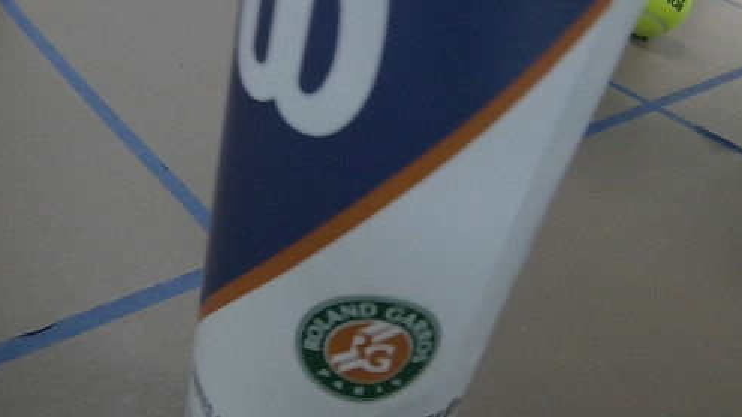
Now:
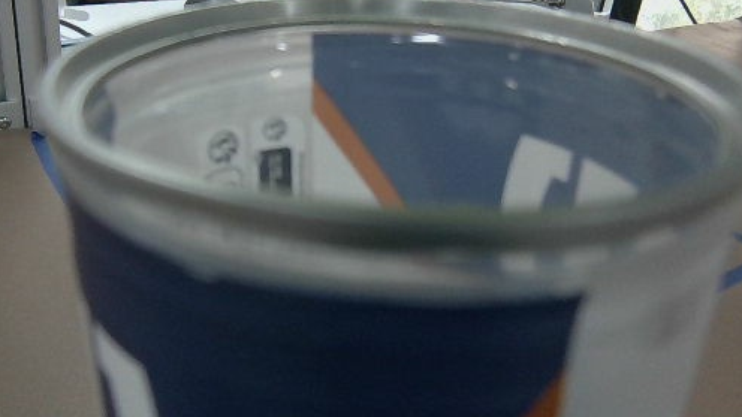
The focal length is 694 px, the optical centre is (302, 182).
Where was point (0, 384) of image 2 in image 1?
out of view
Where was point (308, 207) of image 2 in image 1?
moved
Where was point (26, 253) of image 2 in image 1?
[0, 75]
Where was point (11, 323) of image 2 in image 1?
out of view
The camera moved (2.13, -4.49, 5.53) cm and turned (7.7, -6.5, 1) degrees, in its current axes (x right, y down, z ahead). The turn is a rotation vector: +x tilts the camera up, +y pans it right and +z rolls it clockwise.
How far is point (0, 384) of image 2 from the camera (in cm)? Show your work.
Match in image 1: out of view, so can't triangulate
Depth by eye ≈ 31.2 cm
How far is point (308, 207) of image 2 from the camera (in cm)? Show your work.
Match in image 1: it moved, so can't triangulate
Depth by eye ≈ 11.8 cm
